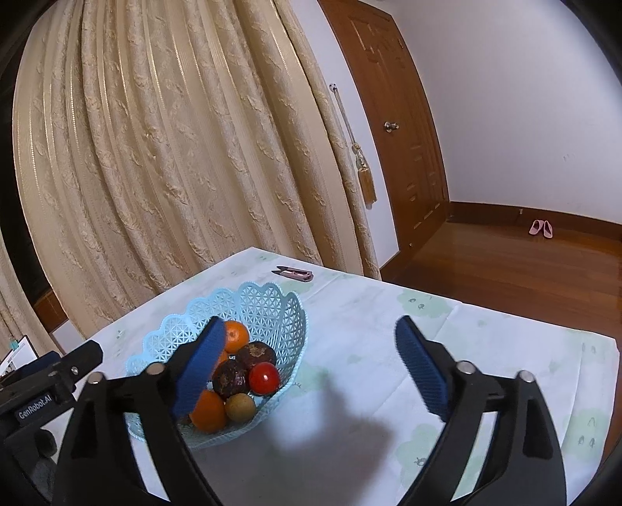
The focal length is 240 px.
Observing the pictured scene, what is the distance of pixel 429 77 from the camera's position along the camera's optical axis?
1484 millimetres

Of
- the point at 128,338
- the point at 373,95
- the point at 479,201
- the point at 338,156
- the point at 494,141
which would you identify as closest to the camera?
the point at 128,338

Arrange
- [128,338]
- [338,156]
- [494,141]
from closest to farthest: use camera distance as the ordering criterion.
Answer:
[128,338] < [338,156] < [494,141]

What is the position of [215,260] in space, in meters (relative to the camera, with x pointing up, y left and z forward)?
(-0.018, 0.290, 0.711)

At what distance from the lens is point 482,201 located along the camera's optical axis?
1.714 meters

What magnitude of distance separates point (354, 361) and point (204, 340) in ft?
0.498

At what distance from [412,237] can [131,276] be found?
5.495ft

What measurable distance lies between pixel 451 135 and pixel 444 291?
1.419 m

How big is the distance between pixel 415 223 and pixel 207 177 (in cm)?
145.1

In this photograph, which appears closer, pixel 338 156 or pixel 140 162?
pixel 140 162

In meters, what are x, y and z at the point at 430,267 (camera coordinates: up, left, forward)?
(-0.083, -0.855, 1.525)

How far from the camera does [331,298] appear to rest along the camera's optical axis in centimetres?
30.0

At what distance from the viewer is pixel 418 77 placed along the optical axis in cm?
153.5

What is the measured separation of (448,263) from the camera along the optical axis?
148.6cm

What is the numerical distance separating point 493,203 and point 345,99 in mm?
1605

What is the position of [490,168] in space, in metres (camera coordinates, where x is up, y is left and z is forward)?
(0.747, -1.561, 1.515)

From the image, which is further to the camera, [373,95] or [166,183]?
[373,95]

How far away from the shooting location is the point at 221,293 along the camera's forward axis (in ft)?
0.944

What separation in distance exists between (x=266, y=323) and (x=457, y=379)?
22.3 centimetres

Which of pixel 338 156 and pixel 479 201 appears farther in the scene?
pixel 479 201

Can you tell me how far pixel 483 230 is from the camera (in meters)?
1.672

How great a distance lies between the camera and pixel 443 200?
1.913m

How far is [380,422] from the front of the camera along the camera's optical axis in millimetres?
135
